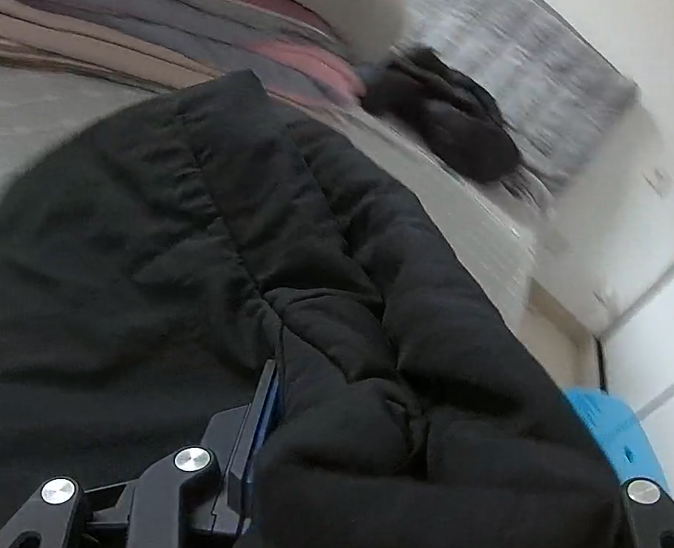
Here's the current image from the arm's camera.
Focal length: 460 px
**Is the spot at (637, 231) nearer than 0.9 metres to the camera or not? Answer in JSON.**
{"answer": false}

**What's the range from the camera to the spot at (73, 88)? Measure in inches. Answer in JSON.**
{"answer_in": 21.4}

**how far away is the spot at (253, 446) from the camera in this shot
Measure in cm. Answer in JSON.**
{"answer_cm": 8.5}

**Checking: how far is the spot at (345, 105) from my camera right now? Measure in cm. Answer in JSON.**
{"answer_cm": 88.9}

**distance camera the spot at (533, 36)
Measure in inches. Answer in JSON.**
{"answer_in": 61.2}

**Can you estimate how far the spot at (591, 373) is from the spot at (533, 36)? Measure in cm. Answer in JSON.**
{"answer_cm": 153.6}

